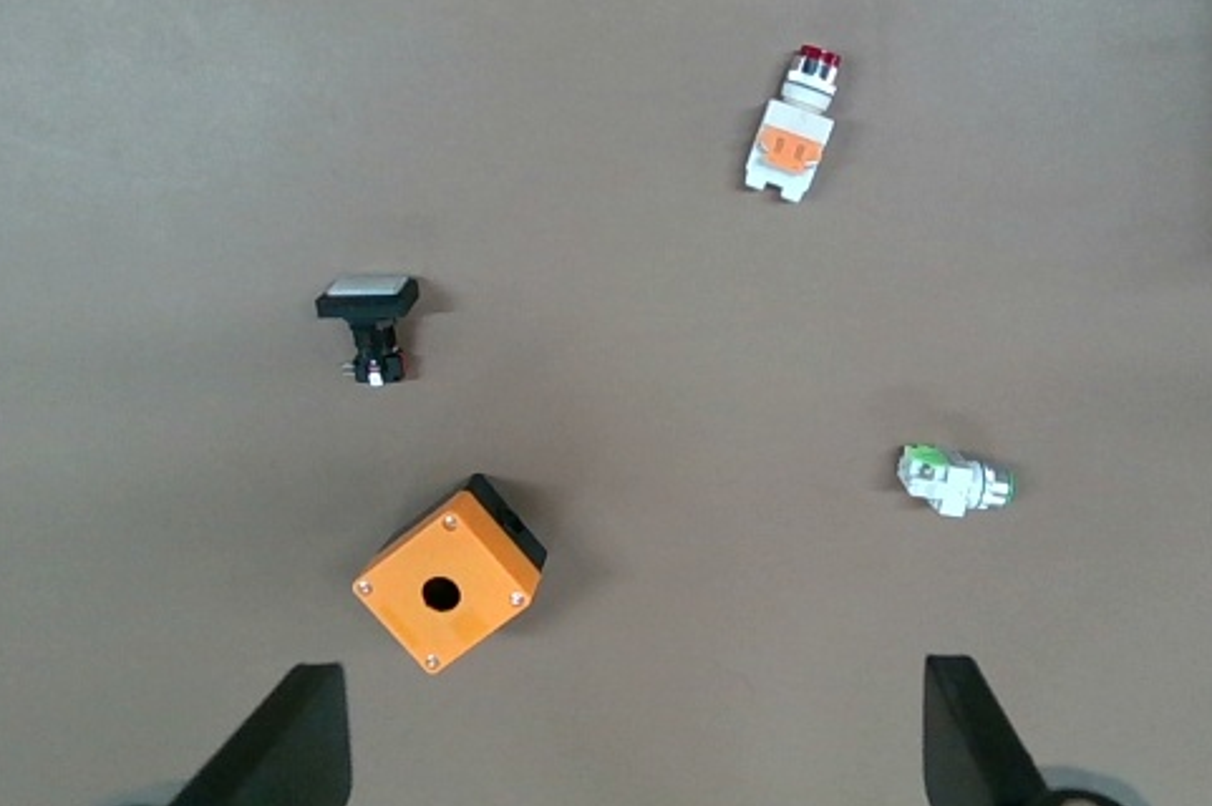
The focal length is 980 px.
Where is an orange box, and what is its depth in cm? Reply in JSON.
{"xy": [462, 567], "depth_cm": 54.5}
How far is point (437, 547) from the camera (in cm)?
54.5
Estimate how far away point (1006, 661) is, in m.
0.624
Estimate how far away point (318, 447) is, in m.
0.599
